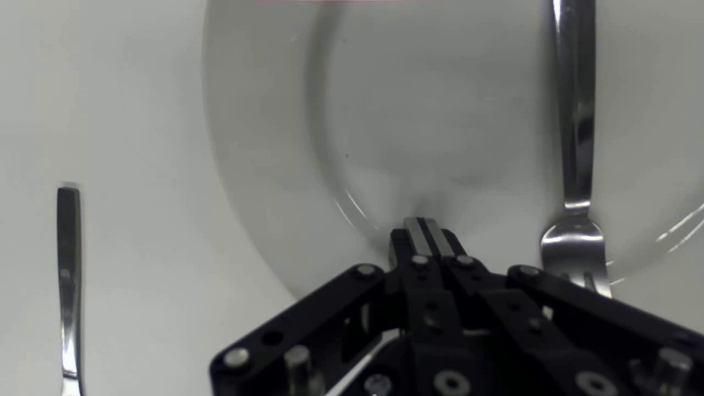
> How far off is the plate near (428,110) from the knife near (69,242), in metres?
Approx. 0.200 metres.
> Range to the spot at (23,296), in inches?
Approx. 8.5 inches.
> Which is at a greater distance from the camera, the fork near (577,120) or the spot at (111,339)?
The spot at (111,339).
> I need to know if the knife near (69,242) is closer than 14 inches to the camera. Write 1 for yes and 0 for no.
1
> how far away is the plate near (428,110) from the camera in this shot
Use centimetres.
Approx. 16.2 centimetres.
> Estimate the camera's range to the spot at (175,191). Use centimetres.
Approx. 19.1 centimetres.
